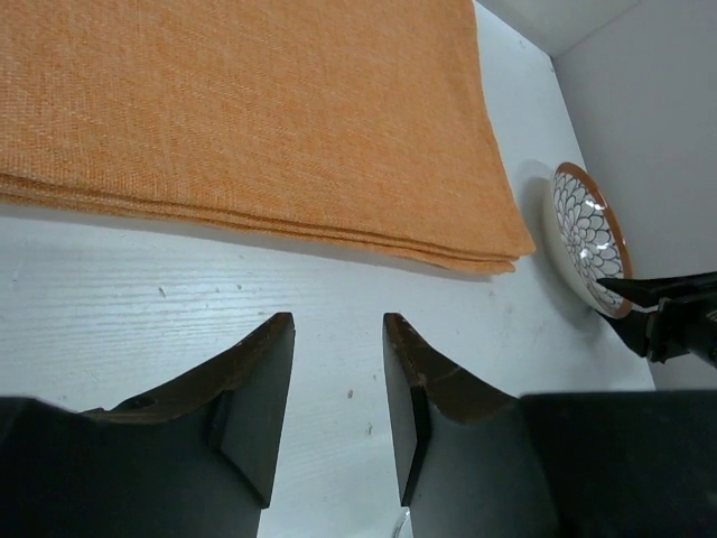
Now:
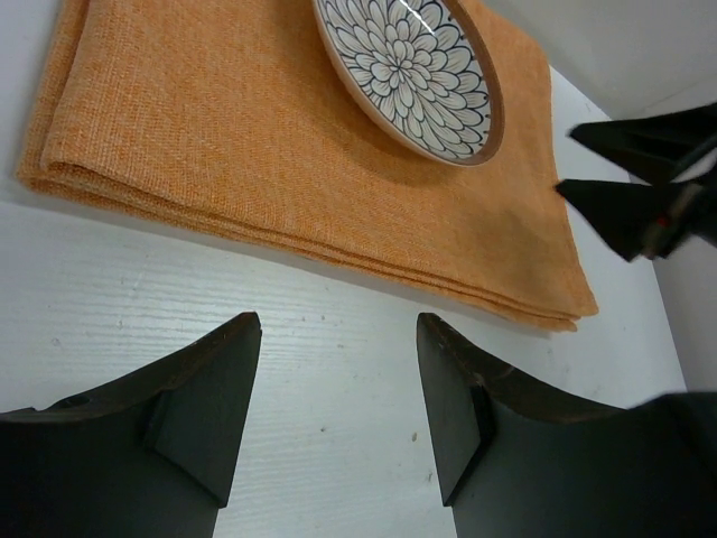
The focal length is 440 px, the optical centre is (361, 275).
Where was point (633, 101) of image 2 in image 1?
[568, 34]
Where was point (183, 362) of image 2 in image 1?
on the gripper
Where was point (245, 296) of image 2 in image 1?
[148, 274]
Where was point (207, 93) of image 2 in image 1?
[74, 59]
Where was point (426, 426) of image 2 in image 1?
[362, 382]
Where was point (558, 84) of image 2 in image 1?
[485, 21]
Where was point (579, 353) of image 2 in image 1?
[522, 293]
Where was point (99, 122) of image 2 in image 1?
out of view
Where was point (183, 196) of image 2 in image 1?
[51, 175]
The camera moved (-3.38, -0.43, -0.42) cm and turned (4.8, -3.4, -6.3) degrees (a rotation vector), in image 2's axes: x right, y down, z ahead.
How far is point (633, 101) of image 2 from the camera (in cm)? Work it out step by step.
Same point in image 1: (568, 34)
Lens distortion: small
With the camera's turn undone = (568, 34) rotated by (-4.8, 3.4, 6.3) degrees = (615, 98)
Parallax in x = 615 − 633 = -18 px
Pixels from centre = 615 − 361 = 254 px
Depth = (focal length × move right − pixels from centre × move ahead) / parallax = (440 × (-3.38) − 254 × (-0.42)) / (-18) = (-1487.2 − (-106.68)) / (-18) = -1380.52 / (-18) = 76.7 cm
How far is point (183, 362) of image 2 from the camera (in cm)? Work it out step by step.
Same point in image 1: it moves with the camera, so can't triangulate
Depth ≈ 9.6 cm
